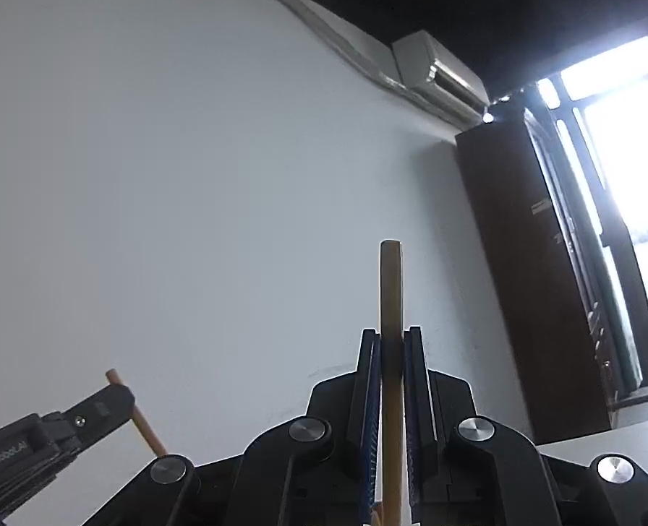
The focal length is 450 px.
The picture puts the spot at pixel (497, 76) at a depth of 9 ft.
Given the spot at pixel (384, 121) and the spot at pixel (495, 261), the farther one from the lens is the spot at pixel (495, 261).
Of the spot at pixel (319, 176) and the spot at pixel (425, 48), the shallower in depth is the spot at pixel (319, 176).
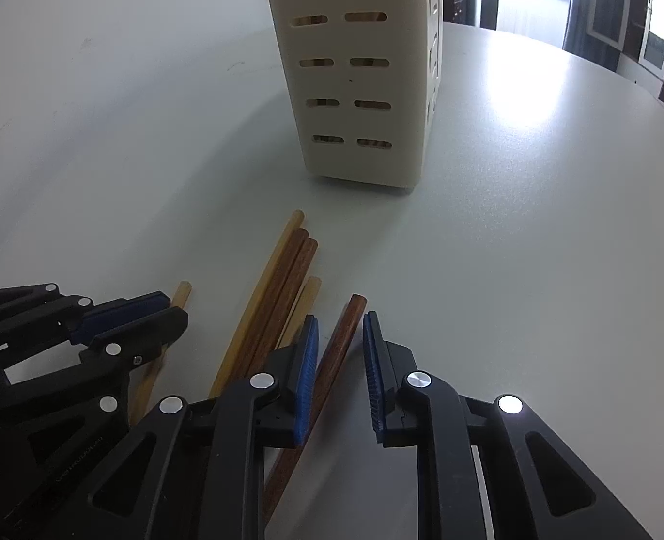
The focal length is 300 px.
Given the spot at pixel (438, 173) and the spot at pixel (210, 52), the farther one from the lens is the spot at pixel (210, 52).
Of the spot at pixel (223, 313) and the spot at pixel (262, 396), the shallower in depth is the spot at pixel (262, 396).
